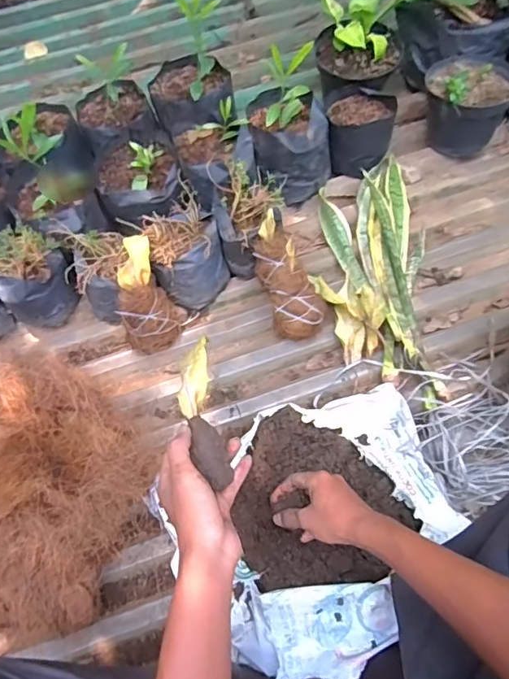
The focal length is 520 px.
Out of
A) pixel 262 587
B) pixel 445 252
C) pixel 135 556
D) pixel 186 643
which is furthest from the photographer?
pixel 445 252

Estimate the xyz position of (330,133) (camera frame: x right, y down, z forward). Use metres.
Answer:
(0.141, -0.378, 1.000)

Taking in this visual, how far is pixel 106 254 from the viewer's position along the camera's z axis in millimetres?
914

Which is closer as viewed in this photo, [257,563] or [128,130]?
[257,563]

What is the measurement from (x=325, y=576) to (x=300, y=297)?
434 millimetres

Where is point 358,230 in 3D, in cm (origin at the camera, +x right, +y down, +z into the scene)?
(19.8, -20.4, 100.8)

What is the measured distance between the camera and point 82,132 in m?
0.99

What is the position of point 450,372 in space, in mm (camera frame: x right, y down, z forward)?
(313, 53, 828)

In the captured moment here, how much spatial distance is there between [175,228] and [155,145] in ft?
0.58

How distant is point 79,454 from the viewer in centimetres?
71.9

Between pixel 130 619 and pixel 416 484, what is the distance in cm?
44.0

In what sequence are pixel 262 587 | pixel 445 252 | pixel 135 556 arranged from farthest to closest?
1. pixel 445 252
2. pixel 135 556
3. pixel 262 587

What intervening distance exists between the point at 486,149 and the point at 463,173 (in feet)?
0.31

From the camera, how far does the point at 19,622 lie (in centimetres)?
63.6

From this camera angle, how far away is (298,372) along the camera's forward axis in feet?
2.92

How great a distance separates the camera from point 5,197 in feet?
3.09

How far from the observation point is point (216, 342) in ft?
2.98

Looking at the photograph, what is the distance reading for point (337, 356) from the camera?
0.89 m

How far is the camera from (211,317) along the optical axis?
978 mm

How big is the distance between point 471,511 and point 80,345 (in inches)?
27.43

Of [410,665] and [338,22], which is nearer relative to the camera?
[410,665]

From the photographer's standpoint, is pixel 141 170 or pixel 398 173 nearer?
pixel 141 170

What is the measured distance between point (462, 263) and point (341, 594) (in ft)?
2.12
